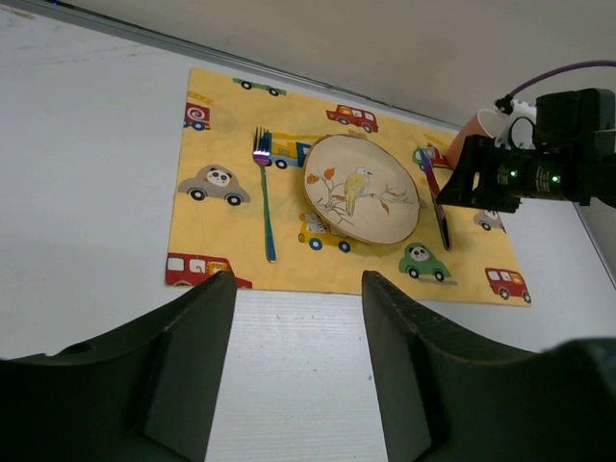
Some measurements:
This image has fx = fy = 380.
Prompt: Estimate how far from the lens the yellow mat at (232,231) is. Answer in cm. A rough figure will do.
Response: 47 cm.

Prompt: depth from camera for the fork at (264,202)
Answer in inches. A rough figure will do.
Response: I'd estimate 20 in.

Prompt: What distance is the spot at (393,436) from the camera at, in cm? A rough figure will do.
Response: Its depth is about 10 cm.

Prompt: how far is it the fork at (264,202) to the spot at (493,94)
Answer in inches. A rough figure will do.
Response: Somewhere around 22 in.

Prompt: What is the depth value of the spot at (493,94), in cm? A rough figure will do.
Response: 77 cm.

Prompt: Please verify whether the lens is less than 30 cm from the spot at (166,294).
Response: No

